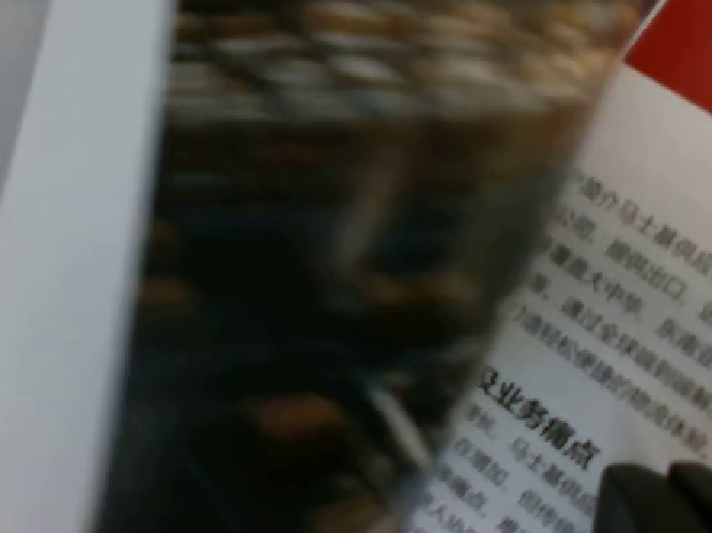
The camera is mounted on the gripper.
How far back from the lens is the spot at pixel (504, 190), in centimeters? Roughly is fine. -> 13 cm.
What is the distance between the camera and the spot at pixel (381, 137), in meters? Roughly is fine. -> 0.13 m.
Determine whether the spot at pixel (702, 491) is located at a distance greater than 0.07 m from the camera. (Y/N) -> Y.
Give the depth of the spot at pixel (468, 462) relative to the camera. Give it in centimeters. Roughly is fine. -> 14 cm.
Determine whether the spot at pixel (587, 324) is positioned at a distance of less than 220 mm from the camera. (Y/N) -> Y.
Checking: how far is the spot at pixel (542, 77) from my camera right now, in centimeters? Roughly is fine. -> 13 cm.
